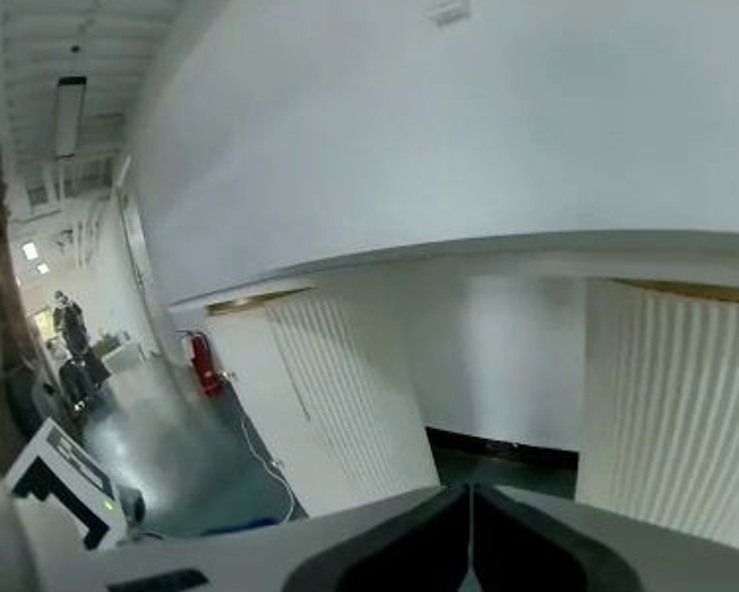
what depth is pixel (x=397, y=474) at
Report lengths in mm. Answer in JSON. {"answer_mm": 615}
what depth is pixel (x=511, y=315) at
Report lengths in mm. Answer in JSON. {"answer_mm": 678}
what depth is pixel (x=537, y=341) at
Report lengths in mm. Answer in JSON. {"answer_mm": 649}
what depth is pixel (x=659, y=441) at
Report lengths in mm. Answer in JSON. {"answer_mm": 144}
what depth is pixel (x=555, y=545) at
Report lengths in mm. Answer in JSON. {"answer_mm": 47}
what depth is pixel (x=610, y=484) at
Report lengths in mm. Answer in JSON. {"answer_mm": 206}
